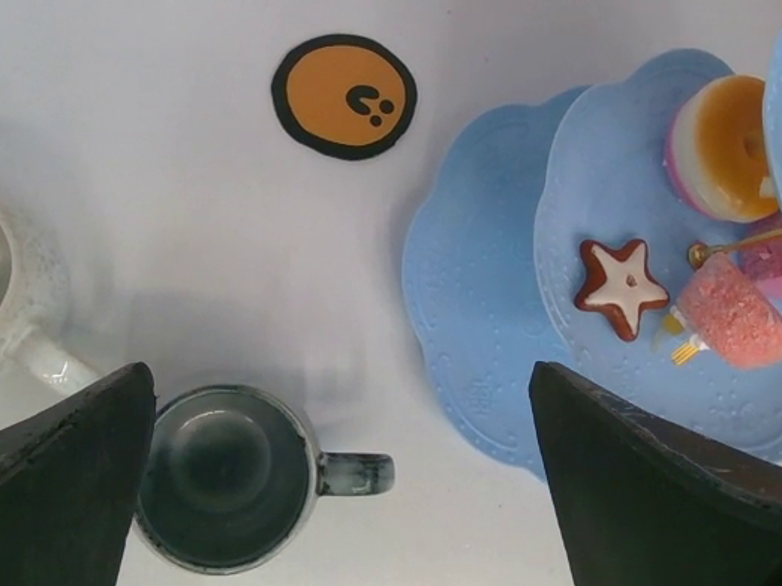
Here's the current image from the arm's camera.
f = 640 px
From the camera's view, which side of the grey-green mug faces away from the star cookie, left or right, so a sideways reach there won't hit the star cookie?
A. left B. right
A
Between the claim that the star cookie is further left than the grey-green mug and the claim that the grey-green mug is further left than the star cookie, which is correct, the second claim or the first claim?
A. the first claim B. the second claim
B
